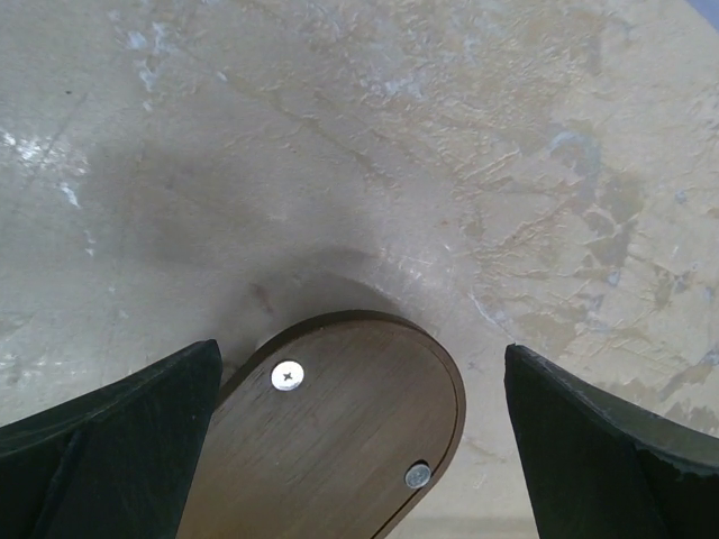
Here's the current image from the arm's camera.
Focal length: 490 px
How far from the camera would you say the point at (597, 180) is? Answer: 8.7 in
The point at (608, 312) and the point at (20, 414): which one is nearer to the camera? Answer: the point at (20, 414)
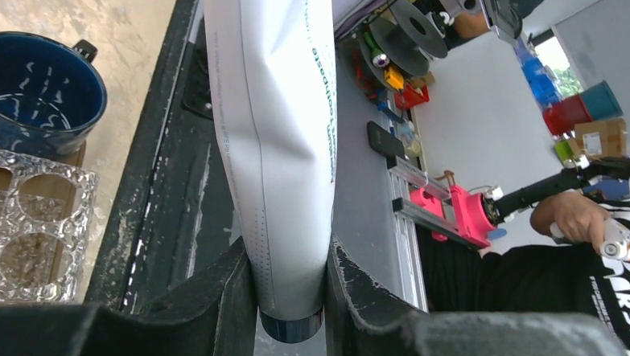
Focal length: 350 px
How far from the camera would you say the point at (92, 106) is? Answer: 12.0 in
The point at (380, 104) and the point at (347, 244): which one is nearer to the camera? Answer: the point at (347, 244)
